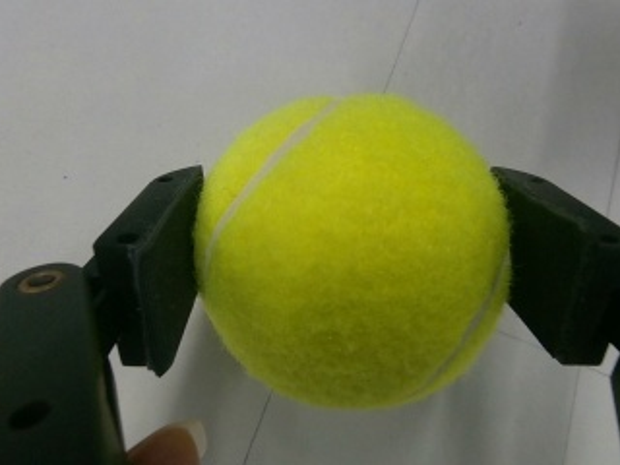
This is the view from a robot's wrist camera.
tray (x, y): no tray in this image
yellow tennis ball position in the image: <351, 248>
